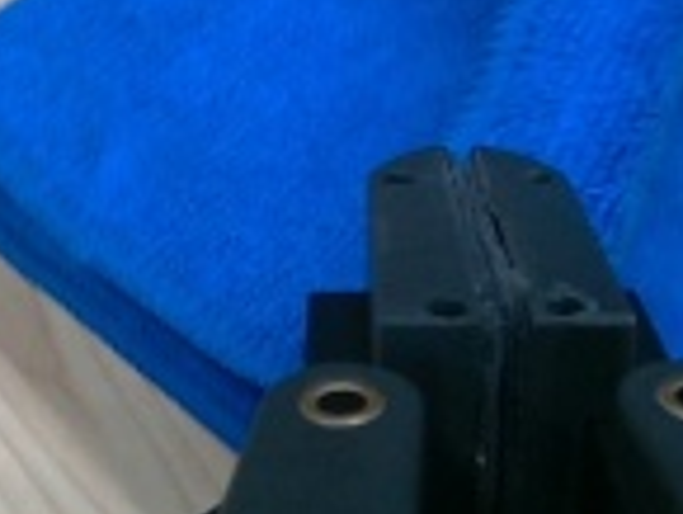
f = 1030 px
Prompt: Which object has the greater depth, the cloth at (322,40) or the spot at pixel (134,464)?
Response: The cloth at (322,40) lies farther out.

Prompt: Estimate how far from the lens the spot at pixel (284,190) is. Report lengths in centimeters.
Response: The camera is 18.7 cm from the spot at pixel (284,190).

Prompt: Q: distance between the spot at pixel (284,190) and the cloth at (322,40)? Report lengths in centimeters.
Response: They're about 3.7 cm apart.

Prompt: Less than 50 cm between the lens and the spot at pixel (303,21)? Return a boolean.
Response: true

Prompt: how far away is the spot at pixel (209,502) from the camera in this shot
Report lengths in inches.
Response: Its depth is about 6.3 in.

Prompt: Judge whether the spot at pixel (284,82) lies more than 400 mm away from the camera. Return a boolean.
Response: false

